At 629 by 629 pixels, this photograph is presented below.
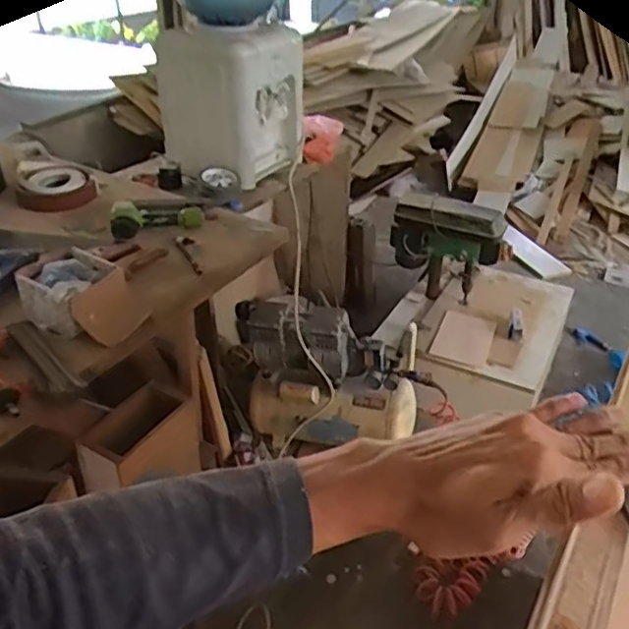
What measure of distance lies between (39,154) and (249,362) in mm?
891

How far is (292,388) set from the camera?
1.75m

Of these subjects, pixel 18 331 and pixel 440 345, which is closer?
pixel 18 331

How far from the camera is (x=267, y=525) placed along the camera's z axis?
328mm

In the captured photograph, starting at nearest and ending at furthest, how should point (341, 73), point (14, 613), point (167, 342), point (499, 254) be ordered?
point (14, 613)
point (167, 342)
point (499, 254)
point (341, 73)

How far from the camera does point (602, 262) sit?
2.69m

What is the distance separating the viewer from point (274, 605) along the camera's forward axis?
1487 millimetres

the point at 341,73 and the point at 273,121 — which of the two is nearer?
the point at 273,121

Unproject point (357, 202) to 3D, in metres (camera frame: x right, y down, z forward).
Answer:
(0.204, -0.531, 2.942)

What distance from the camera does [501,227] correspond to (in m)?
1.92

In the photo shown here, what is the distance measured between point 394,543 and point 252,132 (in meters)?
1.11

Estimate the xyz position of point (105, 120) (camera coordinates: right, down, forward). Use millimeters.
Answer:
(-718, -668, 2124)

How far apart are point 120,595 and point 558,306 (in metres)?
2.07

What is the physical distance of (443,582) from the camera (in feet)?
4.87

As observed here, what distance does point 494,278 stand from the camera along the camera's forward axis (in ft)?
7.31

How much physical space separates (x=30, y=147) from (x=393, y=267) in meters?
1.54

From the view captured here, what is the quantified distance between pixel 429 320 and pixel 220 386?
2.325 ft

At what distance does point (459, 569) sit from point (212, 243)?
97.2 centimetres

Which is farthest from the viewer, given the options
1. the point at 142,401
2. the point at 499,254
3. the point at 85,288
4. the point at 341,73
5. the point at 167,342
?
the point at 341,73

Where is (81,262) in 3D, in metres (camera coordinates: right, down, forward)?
(-0.393, -0.087, 1.039)

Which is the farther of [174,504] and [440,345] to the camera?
[440,345]

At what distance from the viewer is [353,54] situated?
8.287ft

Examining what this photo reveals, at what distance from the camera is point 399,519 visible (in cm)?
33.9
